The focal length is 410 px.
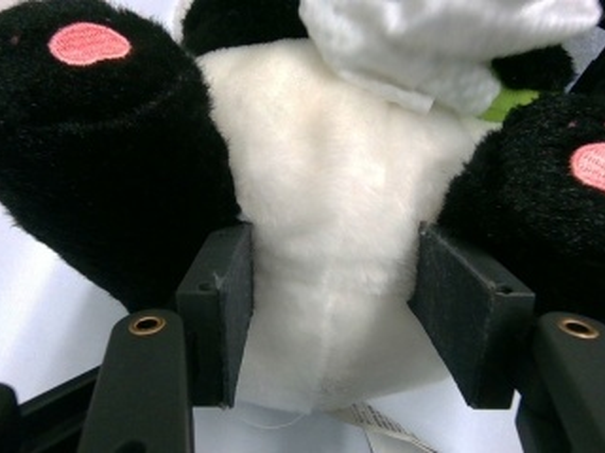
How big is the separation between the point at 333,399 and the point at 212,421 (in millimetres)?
59

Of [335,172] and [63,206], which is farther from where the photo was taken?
[335,172]

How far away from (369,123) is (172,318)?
2.80 inches

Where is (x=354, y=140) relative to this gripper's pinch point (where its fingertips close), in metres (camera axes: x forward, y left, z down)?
(-0.007, -0.005, -0.030)

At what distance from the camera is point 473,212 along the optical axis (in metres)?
0.08

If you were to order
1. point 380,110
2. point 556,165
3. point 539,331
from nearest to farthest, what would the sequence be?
point 539,331 → point 556,165 → point 380,110

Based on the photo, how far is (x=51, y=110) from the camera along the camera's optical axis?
0.234ft

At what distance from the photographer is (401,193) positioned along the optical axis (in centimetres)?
10.0

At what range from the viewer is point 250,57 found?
0.385 ft

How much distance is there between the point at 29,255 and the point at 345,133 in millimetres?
164

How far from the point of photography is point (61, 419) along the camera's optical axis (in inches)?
2.39

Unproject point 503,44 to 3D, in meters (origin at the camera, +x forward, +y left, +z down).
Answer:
(0.102, -0.050, -0.045)

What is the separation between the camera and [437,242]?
84 millimetres

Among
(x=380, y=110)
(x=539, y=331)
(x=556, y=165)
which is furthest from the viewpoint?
(x=380, y=110)

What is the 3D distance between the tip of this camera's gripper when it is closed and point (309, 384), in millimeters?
40

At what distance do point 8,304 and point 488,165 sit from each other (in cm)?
19.4

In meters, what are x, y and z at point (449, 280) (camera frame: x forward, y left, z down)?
(0.079, -0.028, 0.010)

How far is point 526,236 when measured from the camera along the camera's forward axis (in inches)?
2.99

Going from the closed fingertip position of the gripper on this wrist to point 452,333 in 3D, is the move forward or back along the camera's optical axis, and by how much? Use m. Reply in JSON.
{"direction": "back", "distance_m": 0.036}

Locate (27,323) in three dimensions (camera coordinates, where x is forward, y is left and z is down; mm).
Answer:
(171, 116, 41)

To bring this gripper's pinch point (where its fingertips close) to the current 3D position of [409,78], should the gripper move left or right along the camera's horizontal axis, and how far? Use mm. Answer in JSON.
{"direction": "right", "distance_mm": 20}

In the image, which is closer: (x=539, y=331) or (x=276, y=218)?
(x=539, y=331)

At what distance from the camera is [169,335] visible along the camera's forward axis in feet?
0.21

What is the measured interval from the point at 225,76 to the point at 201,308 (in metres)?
0.07

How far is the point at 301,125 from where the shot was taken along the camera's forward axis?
0.11 meters

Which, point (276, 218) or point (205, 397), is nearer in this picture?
point (205, 397)

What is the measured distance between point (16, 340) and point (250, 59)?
149 millimetres
